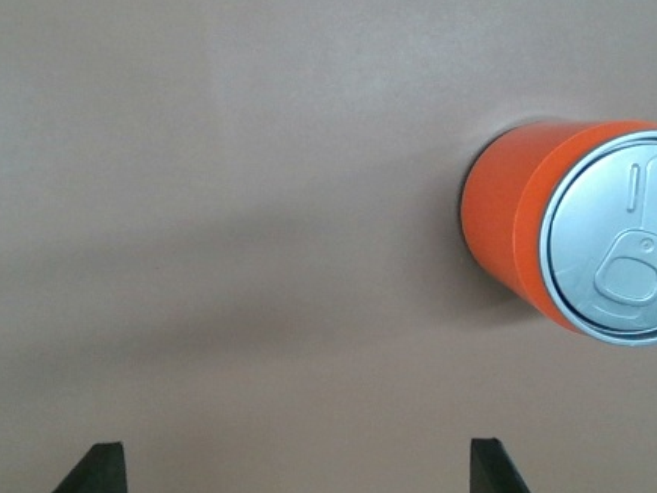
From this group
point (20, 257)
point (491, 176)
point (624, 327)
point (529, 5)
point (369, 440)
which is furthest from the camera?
point (369, 440)

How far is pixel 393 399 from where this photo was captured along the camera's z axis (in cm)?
67.7

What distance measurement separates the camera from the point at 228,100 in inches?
23.71

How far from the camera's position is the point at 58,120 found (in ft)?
1.974

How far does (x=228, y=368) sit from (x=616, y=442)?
470 millimetres

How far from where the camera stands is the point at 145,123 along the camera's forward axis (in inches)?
23.81

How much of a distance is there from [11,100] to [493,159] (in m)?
0.491

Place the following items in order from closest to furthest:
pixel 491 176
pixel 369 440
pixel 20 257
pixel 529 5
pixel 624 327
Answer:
pixel 624 327 < pixel 491 176 < pixel 529 5 < pixel 20 257 < pixel 369 440

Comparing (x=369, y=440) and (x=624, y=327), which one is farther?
(x=369, y=440)

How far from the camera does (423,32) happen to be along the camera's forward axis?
593 mm

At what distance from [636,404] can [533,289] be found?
1.110 feet

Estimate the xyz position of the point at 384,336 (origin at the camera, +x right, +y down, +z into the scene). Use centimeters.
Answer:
(6.3, 10.1, 66.0)

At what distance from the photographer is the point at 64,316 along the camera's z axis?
0.646m

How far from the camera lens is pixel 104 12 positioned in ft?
1.905

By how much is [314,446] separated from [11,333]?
1.193 feet

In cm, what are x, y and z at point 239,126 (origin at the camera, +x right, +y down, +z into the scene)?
(-9.2, -12.5, 60.8)

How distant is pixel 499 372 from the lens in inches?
26.50

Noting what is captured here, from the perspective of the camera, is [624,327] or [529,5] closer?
[624,327]

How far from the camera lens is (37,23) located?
581 mm

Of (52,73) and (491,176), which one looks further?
(52,73)

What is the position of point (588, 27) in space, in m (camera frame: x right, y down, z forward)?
(0.270, -0.227, 0.595)

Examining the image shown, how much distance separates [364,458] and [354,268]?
23.2 centimetres

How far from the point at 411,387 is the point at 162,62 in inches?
17.55
